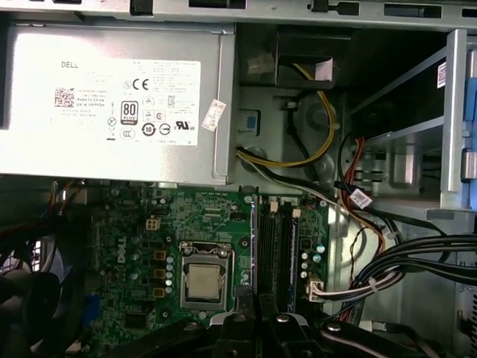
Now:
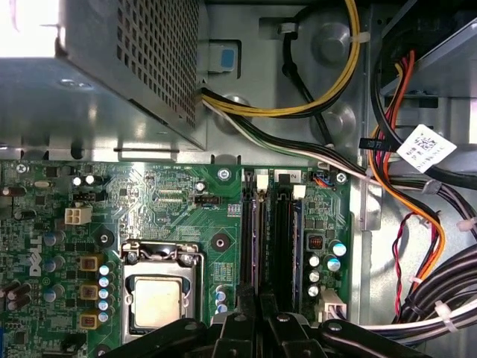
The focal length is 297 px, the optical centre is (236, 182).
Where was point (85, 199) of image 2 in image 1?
[158, 213]
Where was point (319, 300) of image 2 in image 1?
[307, 280]
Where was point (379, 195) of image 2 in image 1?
[347, 214]
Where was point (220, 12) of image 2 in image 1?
[248, 91]
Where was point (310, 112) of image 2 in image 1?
[304, 164]
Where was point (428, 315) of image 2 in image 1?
[365, 284]
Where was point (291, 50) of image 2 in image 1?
[293, 118]
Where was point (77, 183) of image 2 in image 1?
[154, 203]
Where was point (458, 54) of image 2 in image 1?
[385, 143]
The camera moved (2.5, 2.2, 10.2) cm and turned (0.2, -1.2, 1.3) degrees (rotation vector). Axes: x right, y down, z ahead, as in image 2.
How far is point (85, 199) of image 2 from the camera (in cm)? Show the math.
Match in image 1: (158, 213)
Lens distortion: small
With the camera's turn undone = (158, 213) rotated by (-0.2, 1.2, -1.3) degrees = (165, 216)
Disparity in x = 165 - 85 = 80 px
Pixels from centre = 165 - 236 = -71 px
Depth = (focal length * move right - pixels from centre * move ahead) / disparity = (297 * 2.5 - (-71) * 10.2) / 80 = (742.5 - (-724.2)) / 80 = 1466.7 / 80 = 18.3 cm
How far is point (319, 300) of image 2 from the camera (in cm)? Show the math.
Match in image 1: (307, 280)
Lens distortion: small
With the camera's turn undone = (307, 280) rotated by (-0.2, 1.2, -1.3) degrees = (316, 280)
Disparity in y = 280 - 300 = -20 px
Pixels from centre = 280 - 182 = 98 px
Depth = (focal length * move down - pixels from centre * move ahead) / disparity = (297 * 2.2 - 98 * 10.2) / (-20) = (653.4 - 999.6) / (-20) = -346.2 / (-20) = 17.3 cm
